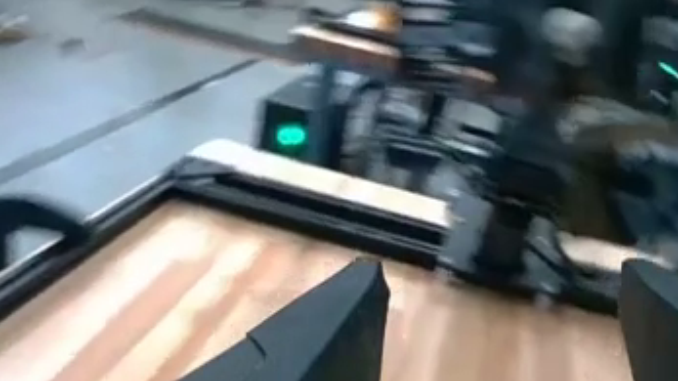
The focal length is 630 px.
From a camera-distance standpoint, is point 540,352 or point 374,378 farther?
point 540,352

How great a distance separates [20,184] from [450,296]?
225.3 centimetres

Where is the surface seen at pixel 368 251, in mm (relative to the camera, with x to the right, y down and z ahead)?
(35, 66, 694)

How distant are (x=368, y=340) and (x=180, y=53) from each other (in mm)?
4594

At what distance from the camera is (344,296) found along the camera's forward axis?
8.8 centimetres

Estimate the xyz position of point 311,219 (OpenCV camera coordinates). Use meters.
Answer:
(-0.026, 0.032, 0.710)

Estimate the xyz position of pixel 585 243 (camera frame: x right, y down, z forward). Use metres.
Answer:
(0.324, 0.070, 0.794)

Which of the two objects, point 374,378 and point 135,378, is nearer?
point 374,378

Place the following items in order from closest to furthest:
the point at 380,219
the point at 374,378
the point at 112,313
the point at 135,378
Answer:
the point at 374,378 → the point at 135,378 → the point at 112,313 → the point at 380,219

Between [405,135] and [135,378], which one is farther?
[405,135]

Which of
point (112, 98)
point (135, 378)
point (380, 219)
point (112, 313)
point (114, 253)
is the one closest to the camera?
point (135, 378)

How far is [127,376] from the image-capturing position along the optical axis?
0.49 metres

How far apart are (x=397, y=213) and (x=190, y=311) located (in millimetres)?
281

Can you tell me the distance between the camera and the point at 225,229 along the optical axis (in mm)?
695

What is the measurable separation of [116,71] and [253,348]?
13.329 feet

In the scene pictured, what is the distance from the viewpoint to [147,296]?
22.65 inches

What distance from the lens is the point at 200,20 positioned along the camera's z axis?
5247mm

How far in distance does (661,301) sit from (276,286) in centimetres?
54.6

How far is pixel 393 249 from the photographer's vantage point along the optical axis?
68.8 cm

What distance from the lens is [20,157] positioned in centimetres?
272.2

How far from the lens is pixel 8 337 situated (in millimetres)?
508

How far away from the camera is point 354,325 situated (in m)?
0.08

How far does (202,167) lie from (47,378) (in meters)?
0.34
